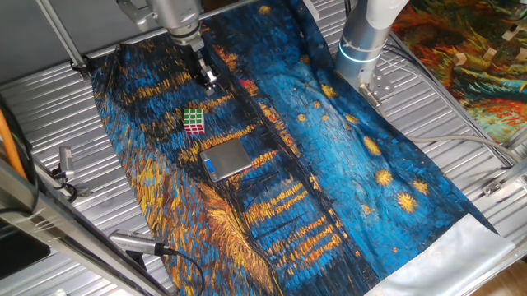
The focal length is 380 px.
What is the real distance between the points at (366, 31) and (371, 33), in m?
0.016
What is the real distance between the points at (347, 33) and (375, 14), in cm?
12.6
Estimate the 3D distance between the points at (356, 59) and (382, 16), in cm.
16.8
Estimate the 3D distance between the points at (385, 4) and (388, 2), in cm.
0.8
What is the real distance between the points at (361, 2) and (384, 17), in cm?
7.0
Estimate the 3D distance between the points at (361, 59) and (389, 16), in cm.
15.6
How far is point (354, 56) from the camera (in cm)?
107.5
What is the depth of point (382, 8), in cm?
90.7
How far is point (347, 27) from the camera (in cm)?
103.5
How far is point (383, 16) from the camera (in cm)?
93.4
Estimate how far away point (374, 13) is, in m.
0.922
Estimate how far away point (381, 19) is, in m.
0.945
